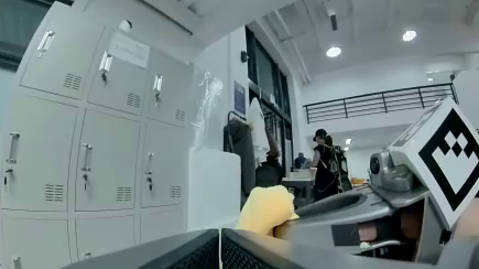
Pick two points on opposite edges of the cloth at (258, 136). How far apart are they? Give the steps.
Physical span ≈ 70.6 cm
Endpoints: (253, 99), (262, 161)
Span in pixels = √((262 − 253)² + (161 − 99)²) = 63 px
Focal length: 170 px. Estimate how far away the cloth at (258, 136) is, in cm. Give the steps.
Distance = focal length × physical span ÷ span in pixels = 170 × 70.6 ÷ 63 = 190.5 cm
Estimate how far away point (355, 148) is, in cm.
541.7
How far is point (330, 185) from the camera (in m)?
2.074
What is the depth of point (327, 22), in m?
3.623
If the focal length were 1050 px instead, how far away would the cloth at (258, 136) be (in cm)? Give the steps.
Distance = focal length × physical span ÷ span in pixels = 1050 × 70.6 ÷ 63 = 1176.7 cm
